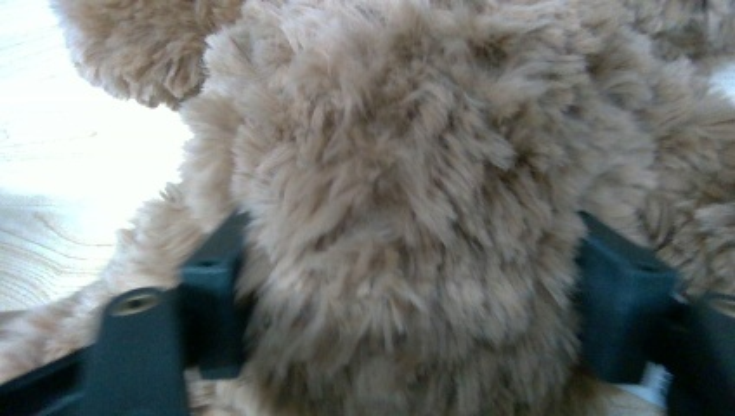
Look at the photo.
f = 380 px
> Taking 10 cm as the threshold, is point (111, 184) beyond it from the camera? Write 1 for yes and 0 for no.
1
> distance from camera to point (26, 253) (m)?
roughly 0.229 m
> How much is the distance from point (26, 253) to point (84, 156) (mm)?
roughly 68 mm
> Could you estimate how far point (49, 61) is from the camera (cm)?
roughly 29.7 cm
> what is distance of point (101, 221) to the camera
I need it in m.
roughly 0.218 m
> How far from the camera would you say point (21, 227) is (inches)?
roughly 9.4 in
